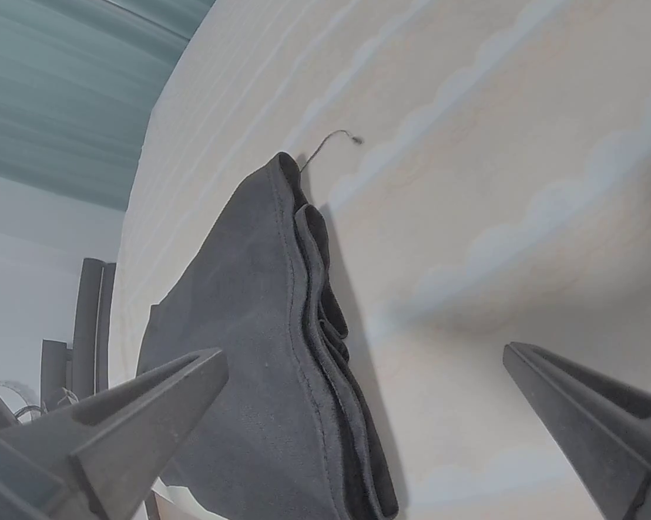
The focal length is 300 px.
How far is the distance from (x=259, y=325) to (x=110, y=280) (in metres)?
2.482

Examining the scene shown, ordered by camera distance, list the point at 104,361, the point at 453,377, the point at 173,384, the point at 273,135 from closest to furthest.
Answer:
the point at 173,384 < the point at 453,377 < the point at 273,135 < the point at 104,361

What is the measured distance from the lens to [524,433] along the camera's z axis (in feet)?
0.288

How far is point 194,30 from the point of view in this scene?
1189mm

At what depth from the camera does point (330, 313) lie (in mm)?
160

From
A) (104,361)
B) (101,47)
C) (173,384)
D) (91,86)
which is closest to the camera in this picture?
(173,384)

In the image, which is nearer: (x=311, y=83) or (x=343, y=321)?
(x=343, y=321)

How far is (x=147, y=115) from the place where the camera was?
5.192ft

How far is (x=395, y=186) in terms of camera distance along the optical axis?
144 millimetres

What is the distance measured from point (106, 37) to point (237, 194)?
1707mm

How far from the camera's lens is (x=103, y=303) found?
80.07 inches

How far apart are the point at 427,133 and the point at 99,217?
2.786 m

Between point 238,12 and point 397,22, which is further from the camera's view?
point 238,12

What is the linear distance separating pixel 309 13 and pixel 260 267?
10.20 inches

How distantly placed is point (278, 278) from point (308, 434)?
8.7 centimetres

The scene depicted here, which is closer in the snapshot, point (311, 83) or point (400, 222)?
point (400, 222)

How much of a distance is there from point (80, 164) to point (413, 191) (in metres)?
2.511

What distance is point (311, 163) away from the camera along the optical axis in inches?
7.81

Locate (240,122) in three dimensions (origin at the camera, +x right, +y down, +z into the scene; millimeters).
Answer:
(-98, -149, 312)

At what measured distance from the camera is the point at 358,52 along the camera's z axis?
7.05 inches

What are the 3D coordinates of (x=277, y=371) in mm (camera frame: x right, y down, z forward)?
(-27, 64, 173)

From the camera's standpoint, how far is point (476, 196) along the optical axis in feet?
0.368

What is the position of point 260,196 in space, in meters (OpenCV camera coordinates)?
(-0.046, -0.043, 0.207)
